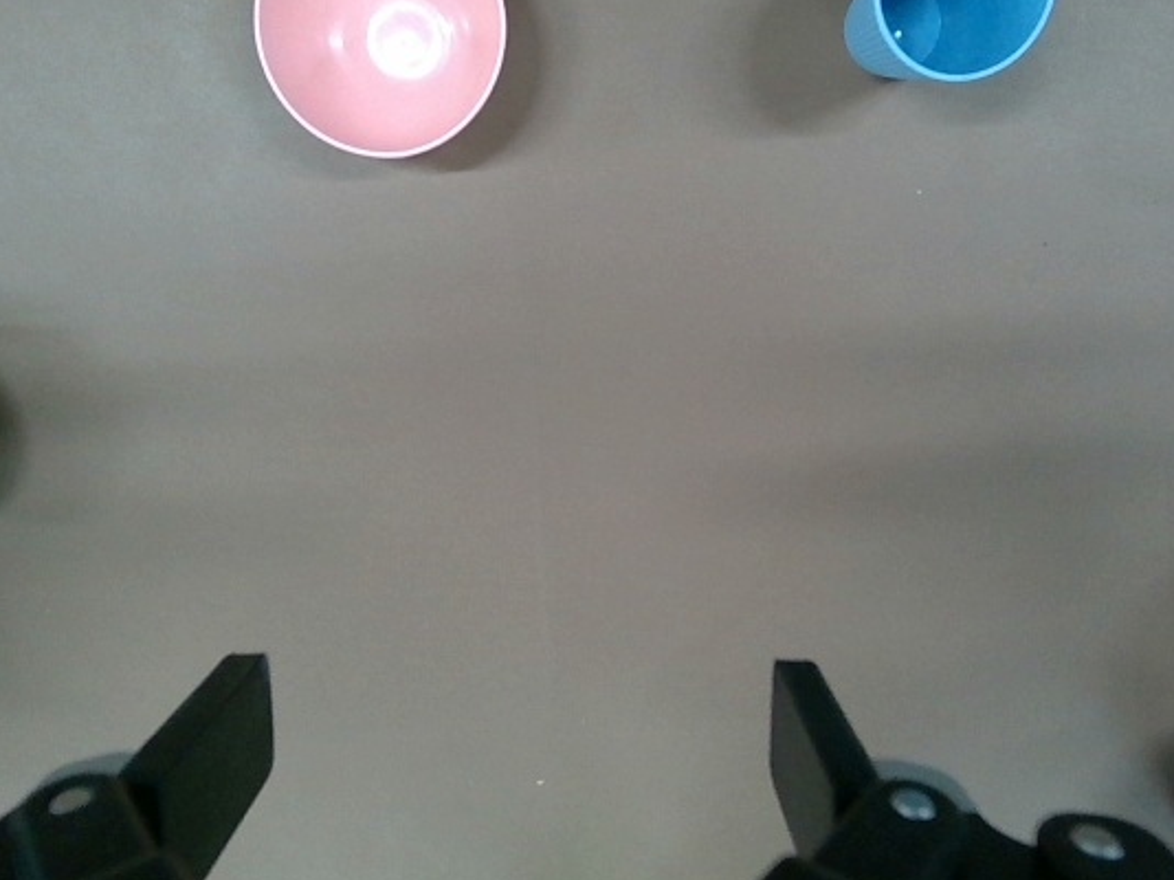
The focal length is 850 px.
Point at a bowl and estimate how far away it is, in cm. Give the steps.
Pixel: (377, 3)
Opposite edges: (256, 23), (504, 23)
Size in pixels = 504 − 256 = 248 px
Real size ≈ 13.4 cm
Depth = focal length × real size ÷ size in pixels = 850 × 13.4 ÷ 248 = 45.9 cm
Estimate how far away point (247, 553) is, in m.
0.579
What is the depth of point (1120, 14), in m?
0.486
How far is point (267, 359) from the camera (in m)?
0.551
